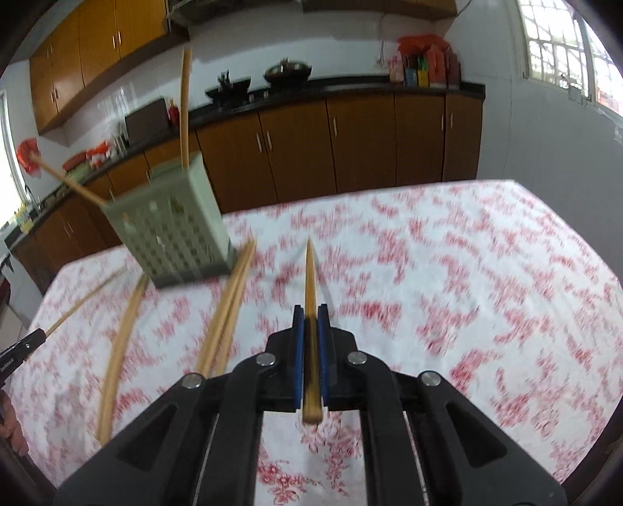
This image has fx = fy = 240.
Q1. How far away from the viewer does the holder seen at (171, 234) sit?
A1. 24 centimeters

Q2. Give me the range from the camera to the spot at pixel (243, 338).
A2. 22 centimeters

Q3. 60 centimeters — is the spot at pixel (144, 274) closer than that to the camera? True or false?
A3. true

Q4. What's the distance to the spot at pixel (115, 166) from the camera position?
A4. 112 centimeters

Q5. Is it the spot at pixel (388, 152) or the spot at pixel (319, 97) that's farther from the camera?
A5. the spot at pixel (388, 152)

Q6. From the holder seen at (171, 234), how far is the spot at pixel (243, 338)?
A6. 14 centimeters

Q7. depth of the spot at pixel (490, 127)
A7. 116 centimeters

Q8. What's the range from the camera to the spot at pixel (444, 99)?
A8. 113 centimeters

